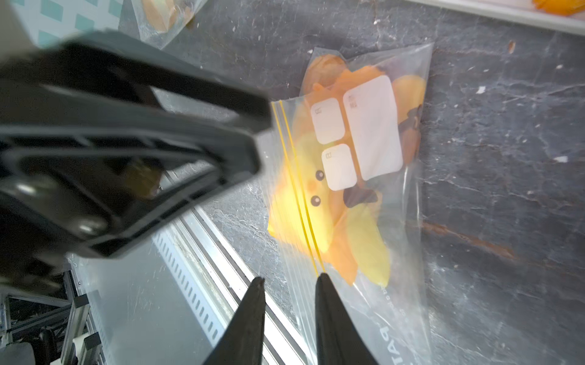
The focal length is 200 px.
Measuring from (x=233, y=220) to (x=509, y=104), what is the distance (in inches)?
10.03

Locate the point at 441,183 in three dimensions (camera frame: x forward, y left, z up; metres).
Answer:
(0.142, -0.107, -0.005)

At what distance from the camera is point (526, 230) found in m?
0.120

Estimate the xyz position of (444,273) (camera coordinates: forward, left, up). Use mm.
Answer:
(141, -108, -62)

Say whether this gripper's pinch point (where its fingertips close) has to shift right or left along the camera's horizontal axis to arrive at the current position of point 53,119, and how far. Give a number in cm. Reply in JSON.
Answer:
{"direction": "left", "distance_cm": 6.4}

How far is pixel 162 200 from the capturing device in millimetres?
81

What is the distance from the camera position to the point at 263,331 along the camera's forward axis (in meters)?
0.096

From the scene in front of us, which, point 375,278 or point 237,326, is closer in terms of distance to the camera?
point 237,326

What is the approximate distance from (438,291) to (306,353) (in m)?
0.134

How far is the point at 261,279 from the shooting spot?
93 millimetres

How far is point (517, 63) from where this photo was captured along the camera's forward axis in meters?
0.122

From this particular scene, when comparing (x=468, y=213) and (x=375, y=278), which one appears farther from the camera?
(x=375, y=278)

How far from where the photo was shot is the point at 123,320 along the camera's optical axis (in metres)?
0.432

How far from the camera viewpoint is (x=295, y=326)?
20.6 cm

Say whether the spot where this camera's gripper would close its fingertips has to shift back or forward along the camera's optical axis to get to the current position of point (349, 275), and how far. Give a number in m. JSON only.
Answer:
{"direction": "forward", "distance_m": 0.079}

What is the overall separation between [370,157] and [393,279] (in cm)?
9.0

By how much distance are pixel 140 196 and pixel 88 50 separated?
0.057 m

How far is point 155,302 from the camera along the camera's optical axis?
1.167 ft

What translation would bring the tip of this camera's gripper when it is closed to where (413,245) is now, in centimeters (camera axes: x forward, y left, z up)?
(5.5, -9.2, 0.3)

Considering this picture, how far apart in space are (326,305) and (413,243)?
0.107m

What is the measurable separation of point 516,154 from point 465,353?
124mm

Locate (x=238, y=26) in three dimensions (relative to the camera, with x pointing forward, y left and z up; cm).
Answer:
(24.6, 5.9, 16.8)

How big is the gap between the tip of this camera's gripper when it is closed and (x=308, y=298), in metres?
0.118

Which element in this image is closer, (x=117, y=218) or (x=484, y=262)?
(x=117, y=218)

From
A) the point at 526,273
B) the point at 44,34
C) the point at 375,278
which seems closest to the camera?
the point at 526,273

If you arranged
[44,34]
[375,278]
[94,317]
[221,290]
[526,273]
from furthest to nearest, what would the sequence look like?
[94,317]
[44,34]
[221,290]
[375,278]
[526,273]

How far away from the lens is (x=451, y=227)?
139 millimetres
